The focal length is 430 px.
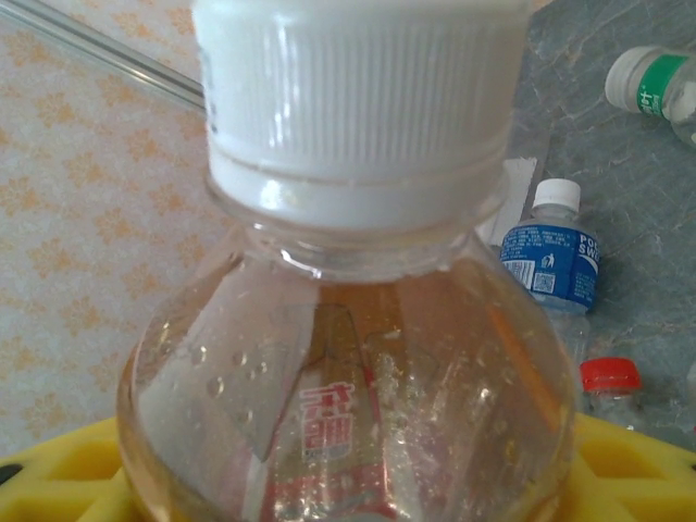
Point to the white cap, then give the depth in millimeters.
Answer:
(353, 98), 52 millimeters

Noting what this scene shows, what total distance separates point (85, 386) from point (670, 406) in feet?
2.266

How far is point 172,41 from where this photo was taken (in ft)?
2.079

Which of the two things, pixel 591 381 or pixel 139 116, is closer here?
pixel 591 381

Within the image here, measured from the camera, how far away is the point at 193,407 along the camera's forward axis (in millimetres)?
62

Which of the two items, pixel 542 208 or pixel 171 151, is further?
pixel 171 151

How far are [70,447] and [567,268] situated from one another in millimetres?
271

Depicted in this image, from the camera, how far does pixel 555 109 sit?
1.236 feet

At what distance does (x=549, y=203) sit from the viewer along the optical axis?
29.8 centimetres

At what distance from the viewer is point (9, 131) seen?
0.595 m

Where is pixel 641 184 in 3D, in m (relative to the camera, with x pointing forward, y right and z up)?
(0.296, 0.203, 0.051)

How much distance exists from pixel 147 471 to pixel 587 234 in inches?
11.36

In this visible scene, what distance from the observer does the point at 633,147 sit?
30.8 cm

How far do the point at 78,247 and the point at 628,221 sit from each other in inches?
27.00

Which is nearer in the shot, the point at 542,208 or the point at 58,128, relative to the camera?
the point at 542,208

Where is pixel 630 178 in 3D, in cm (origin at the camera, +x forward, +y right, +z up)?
(30.3, 20.0, 5.7)

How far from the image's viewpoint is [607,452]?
69mm

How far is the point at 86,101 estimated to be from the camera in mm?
650
